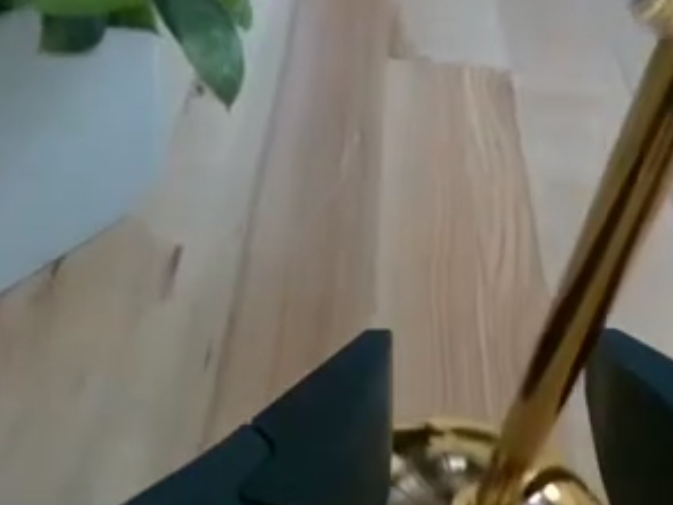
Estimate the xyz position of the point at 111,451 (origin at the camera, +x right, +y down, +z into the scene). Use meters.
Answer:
(-0.045, 0.041, 0.159)

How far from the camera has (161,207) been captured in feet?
0.688

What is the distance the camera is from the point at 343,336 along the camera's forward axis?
0.181 m

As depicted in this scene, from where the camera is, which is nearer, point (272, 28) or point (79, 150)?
point (79, 150)

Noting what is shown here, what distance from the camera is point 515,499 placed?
117 millimetres

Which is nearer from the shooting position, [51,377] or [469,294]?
[51,377]

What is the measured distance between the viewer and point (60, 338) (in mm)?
178

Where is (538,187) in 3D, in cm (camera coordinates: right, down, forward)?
(6.3, -2.0, 22.4)

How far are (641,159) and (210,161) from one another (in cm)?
17.3

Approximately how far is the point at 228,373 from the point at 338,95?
0.377 feet

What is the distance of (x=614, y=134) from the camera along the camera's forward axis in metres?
0.246

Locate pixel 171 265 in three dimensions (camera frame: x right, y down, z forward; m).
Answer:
(-0.041, 0.003, 0.195)

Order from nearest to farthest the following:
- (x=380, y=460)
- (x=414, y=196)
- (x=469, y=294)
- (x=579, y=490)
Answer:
(x=380, y=460)
(x=579, y=490)
(x=469, y=294)
(x=414, y=196)

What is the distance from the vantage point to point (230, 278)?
193mm

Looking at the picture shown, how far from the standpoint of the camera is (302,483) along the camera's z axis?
0.214 ft

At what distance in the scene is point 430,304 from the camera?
18.9 cm

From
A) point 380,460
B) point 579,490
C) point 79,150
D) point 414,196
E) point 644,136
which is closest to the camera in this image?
point 644,136

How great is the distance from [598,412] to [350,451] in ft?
0.129

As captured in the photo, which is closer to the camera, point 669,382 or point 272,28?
point 669,382

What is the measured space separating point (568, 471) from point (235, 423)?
0.072m

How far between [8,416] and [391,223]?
10.4 centimetres

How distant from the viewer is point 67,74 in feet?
0.506

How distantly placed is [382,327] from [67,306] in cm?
7.5
